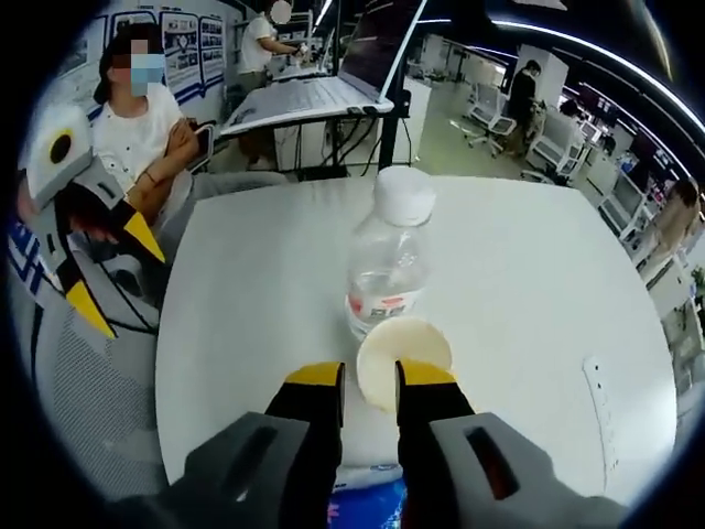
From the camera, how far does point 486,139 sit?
267.4 centimetres

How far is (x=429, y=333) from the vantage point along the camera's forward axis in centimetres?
16.4

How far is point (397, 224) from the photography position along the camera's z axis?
0.117 metres

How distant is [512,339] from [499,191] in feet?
1.173

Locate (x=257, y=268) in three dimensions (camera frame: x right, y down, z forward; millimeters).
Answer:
(-136, 13, 280)

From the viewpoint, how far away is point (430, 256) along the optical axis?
0.313m

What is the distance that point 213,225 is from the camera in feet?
1.061

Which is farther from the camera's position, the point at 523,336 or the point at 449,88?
the point at 449,88

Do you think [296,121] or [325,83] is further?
[325,83]

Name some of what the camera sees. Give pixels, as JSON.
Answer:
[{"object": "clear plastic water bottle", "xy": [388, 265]}]

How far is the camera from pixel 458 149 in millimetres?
2458

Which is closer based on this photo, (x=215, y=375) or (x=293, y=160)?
(x=215, y=375)

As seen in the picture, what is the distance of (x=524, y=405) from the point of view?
0.596 feet

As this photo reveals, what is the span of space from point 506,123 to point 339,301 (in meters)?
3.049

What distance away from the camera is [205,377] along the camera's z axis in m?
0.184

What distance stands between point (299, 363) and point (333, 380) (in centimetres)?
14.5

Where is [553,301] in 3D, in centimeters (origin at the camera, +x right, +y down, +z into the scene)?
(30.1, 6.8, 27.4)

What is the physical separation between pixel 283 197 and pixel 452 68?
5.616 meters
